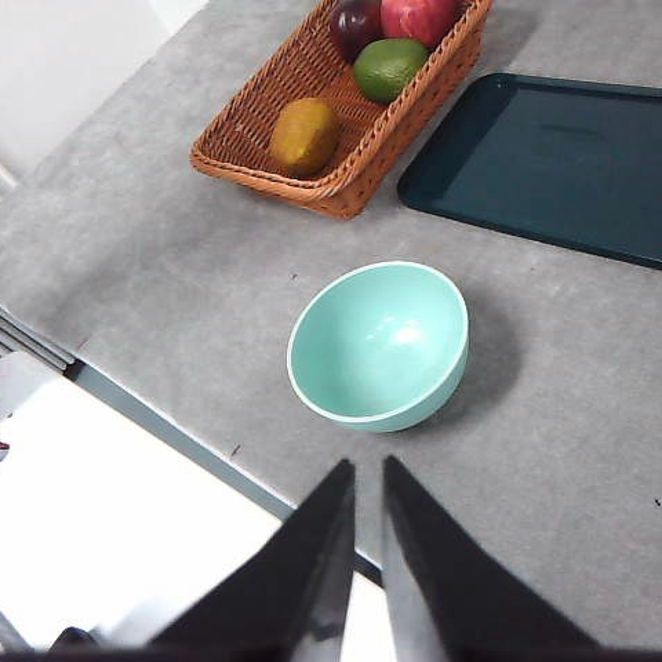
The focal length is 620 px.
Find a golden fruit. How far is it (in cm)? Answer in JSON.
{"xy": [304, 134], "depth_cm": 54.5}
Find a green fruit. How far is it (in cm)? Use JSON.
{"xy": [390, 68], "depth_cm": 54.9}
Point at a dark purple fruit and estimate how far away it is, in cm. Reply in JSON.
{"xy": [357, 24], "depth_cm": 59.5}
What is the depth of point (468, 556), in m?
0.09
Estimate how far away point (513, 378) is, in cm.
40.2
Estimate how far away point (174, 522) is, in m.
0.43
